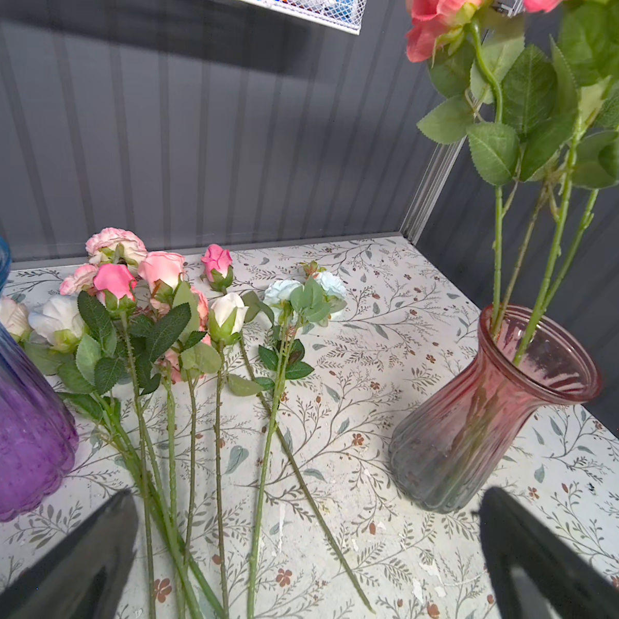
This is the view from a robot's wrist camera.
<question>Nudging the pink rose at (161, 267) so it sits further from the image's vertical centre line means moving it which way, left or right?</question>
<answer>left</answer>
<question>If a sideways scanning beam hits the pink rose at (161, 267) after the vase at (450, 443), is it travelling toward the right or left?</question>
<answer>left</answer>
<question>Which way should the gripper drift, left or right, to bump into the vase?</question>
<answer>right</answer>
